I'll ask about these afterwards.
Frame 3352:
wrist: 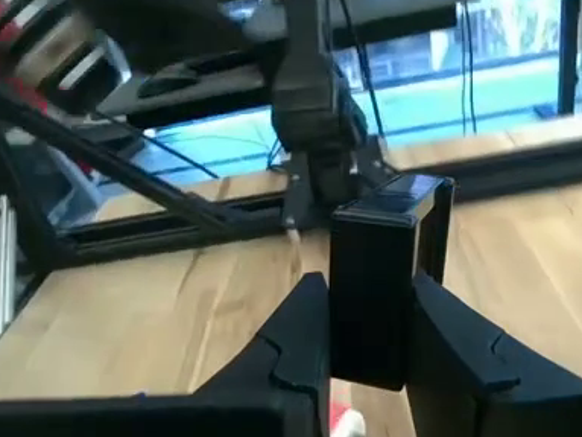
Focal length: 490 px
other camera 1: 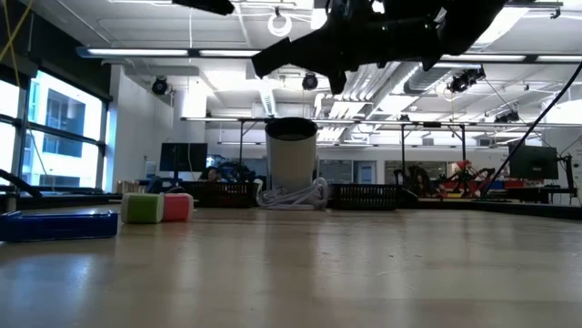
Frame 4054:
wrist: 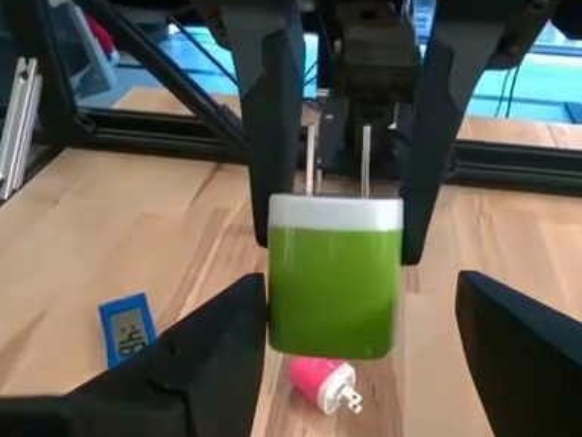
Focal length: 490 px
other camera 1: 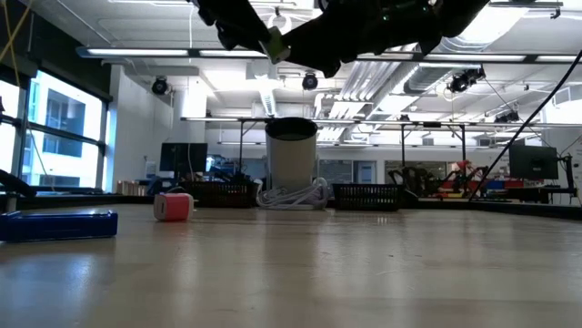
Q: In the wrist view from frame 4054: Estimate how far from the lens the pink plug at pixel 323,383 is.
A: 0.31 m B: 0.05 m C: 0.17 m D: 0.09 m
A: A
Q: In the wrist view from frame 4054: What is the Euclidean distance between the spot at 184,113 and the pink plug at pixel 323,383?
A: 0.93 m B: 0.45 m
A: B
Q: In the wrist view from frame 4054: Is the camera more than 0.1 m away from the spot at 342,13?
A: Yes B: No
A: A
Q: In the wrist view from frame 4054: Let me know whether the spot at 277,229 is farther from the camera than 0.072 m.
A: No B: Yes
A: B
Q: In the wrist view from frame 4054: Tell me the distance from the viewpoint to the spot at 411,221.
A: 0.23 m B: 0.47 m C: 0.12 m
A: C
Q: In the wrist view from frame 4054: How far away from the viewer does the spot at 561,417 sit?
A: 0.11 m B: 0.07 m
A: B
